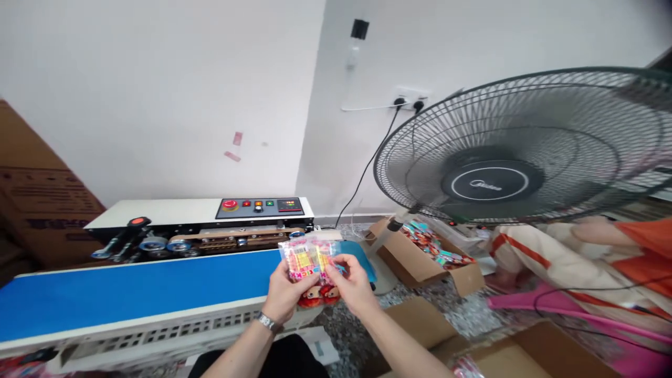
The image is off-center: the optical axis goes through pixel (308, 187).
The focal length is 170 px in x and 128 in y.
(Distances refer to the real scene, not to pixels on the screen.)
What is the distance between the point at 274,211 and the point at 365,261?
1.094 feet

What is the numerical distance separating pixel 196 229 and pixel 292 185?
1.119ft

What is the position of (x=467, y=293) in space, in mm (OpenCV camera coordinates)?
(688, 606, 714)

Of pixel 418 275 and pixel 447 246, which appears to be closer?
pixel 418 275

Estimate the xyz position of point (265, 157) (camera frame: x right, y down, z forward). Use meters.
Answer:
(-0.134, -0.124, 0.518)

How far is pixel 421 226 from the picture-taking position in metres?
0.945

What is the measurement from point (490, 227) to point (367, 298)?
3.721ft

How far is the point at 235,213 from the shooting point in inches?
19.11

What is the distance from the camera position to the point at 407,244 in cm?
71.7

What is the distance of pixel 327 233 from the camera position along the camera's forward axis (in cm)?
53.8

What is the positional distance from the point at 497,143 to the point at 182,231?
30.40 inches

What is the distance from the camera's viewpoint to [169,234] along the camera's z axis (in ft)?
1.425

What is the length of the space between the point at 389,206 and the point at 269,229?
872 millimetres

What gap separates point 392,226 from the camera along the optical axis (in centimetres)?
70.4

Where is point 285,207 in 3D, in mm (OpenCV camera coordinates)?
(-74, 83, 534)

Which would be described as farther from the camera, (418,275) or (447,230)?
(447,230)

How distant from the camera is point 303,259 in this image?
33.3 centimetres

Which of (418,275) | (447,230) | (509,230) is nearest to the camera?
(418,275)

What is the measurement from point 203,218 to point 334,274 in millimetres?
382

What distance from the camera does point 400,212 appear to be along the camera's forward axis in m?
0.635

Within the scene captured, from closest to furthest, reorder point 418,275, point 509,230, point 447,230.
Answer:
1. point 418,275
2. point 509,230
3. point 447,230

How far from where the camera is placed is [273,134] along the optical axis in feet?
1.541
